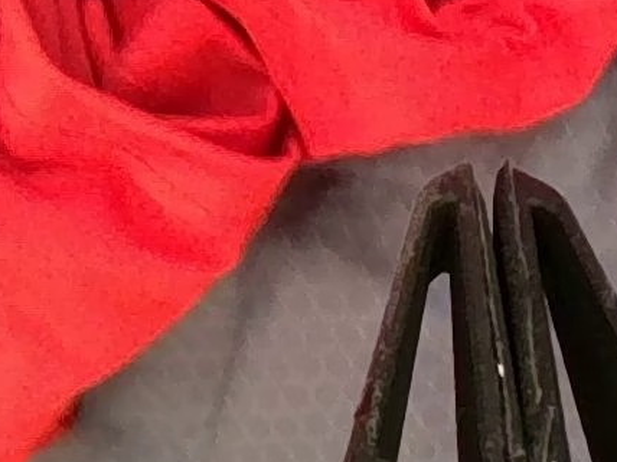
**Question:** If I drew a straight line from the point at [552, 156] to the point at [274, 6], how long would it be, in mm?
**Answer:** about 70 mm

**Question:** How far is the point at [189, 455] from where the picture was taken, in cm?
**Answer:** about 24.5 cm

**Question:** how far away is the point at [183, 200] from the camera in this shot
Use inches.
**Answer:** about 8.0 in

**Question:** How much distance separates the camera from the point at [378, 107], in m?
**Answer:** about 0.181 m

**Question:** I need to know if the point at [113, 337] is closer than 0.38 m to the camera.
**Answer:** yes

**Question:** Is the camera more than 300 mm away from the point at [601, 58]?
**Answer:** no

